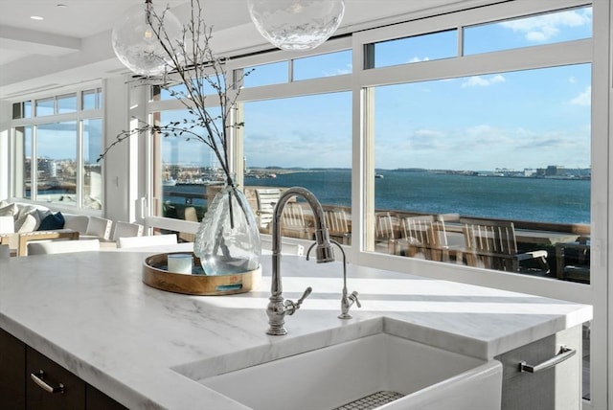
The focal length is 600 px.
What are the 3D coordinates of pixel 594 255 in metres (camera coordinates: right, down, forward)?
(1.56, 0.27, 3.23)

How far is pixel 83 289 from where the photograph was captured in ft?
6.77

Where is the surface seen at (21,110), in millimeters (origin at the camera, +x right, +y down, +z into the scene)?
(-4945, -1637, 10375)

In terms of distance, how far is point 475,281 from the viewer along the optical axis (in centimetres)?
385

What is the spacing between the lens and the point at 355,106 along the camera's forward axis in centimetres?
462

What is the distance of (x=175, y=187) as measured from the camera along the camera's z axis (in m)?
6.94

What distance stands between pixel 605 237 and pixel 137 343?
2661 mm

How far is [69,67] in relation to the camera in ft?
22.9

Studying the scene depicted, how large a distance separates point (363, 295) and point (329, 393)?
47 centimetres

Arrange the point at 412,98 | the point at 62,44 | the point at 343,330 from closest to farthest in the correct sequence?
1. the point at 343,330
2. the point at 412,98
3. the point at 62,44

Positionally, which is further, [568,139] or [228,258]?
[568,139]

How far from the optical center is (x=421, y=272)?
13.8ft

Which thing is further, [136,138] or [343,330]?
[136,138]

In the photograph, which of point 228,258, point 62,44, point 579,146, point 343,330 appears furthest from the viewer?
point 62,44

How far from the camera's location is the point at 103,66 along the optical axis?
264 inches

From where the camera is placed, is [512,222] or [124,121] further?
[124,121]

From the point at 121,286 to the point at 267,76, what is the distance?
3.73 meters

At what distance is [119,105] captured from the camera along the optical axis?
24.4ft

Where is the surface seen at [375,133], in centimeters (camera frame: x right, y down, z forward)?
(53, -54, 456)

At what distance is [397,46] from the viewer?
4.34 m

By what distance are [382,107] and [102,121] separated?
15.0 ft

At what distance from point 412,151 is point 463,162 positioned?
17.4 inches

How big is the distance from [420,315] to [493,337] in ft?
0.87
